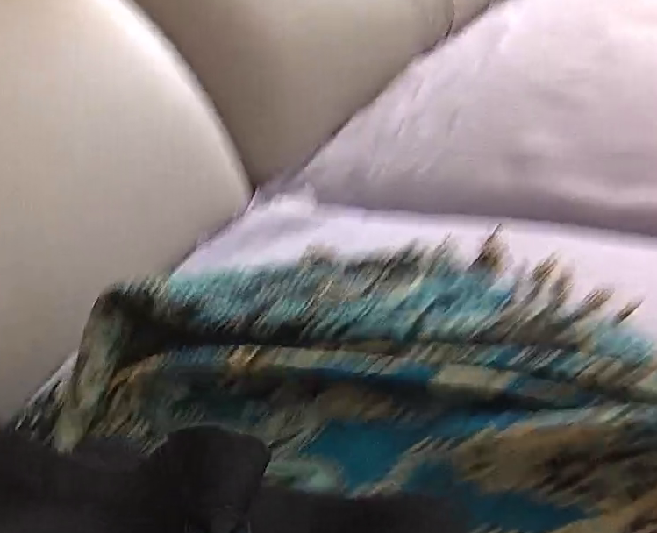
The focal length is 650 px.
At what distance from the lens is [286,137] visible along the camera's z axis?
1.833 ft

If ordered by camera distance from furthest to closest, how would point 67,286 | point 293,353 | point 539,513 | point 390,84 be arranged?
point 390,84 → point 67,286 → point 293,353 → point 539,513

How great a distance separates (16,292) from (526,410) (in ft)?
0.921

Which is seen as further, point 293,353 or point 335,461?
point 293,353

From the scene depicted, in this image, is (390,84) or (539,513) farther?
(390,84)

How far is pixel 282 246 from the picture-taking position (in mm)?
410

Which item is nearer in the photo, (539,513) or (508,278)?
(539,513)

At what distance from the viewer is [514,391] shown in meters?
0.218

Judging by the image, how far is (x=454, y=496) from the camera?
20.1cm

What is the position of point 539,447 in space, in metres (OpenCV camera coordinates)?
(0.069, 0.055, 0.198)

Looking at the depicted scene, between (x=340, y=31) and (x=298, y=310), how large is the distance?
1.291ft

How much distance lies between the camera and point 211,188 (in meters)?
0.483

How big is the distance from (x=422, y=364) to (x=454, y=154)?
270mm

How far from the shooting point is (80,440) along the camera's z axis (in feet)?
0.893

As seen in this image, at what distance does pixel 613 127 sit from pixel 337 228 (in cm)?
21.8

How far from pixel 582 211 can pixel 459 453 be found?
0.752 feet

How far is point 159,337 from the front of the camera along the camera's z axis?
307 millimetres

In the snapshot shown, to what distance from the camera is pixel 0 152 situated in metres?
0.356

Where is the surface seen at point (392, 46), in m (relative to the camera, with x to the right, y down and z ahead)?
(0.071, -0.229, 0.656)

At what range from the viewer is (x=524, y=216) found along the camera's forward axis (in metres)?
0.402

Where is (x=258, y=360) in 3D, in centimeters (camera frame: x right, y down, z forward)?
(-2.9, 3.9, 27.0)

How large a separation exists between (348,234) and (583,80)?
26.4 cm

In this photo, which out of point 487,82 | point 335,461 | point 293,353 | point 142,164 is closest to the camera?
point 335,461
